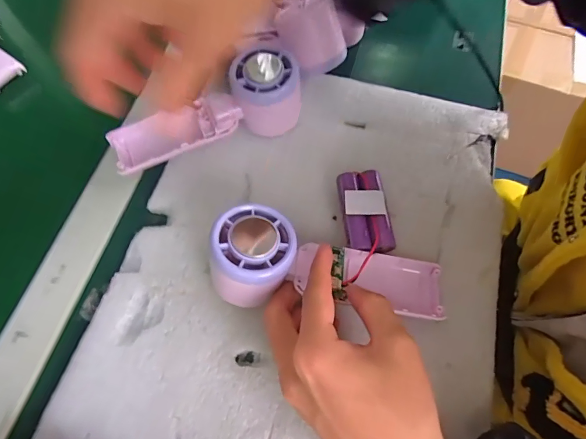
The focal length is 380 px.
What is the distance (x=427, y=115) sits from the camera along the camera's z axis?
353mm

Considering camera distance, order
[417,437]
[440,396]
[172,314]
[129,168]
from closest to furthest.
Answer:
[417,437] → [440,396] → [172,314] → [129,168]

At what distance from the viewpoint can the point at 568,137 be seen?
11.42 inches

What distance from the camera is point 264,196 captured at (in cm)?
32.4

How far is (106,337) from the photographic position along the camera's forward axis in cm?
27.2

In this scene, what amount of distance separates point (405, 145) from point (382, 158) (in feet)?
0.085

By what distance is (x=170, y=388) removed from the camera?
259mm

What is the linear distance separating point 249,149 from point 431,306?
0.196m

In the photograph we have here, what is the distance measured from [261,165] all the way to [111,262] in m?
0.146

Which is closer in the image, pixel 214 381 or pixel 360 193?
pixel 214 381

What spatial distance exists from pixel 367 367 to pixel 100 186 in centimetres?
26.4

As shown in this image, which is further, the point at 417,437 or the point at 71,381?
the point at 71,381

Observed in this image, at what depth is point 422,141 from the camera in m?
0.342

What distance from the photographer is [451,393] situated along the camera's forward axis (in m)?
0.256

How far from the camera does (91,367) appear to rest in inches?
10.35

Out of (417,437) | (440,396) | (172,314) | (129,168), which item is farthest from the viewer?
(129,168)

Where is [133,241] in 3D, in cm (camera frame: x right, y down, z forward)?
(-12.7, 1.8, 30.3)

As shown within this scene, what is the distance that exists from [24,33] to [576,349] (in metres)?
0.850

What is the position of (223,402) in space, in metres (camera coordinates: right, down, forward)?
(-0.046, 0.121, 0.253)

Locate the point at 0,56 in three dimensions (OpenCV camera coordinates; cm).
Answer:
(-28.8, -16.1, 37.6)

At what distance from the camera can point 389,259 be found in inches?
11.23

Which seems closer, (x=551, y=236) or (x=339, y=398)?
(x=339, y=398)

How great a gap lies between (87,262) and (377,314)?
0.760ft
